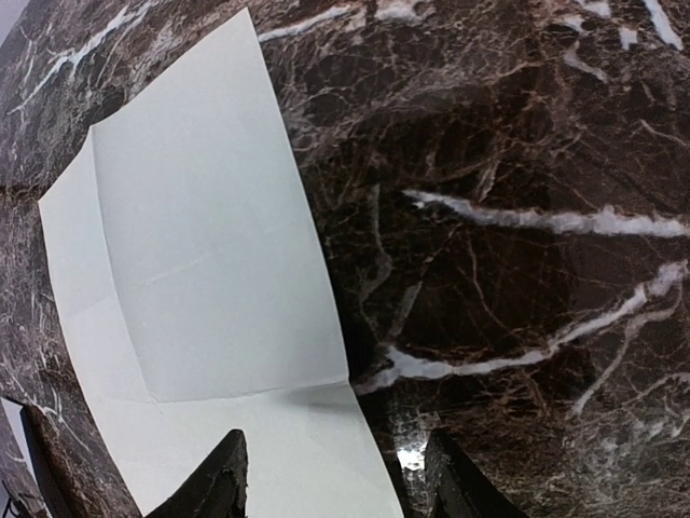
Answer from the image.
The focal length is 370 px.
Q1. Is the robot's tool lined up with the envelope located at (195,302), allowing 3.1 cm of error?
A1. no

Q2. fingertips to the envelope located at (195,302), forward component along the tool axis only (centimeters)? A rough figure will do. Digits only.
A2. 5

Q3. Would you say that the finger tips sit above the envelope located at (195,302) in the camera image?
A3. no

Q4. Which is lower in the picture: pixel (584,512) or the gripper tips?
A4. pixel (584,512)

